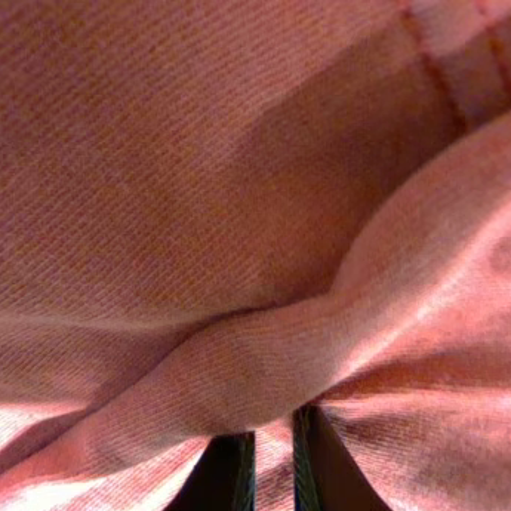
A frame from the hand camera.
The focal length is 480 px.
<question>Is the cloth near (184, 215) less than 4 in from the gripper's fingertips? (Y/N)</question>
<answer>Y</answer>
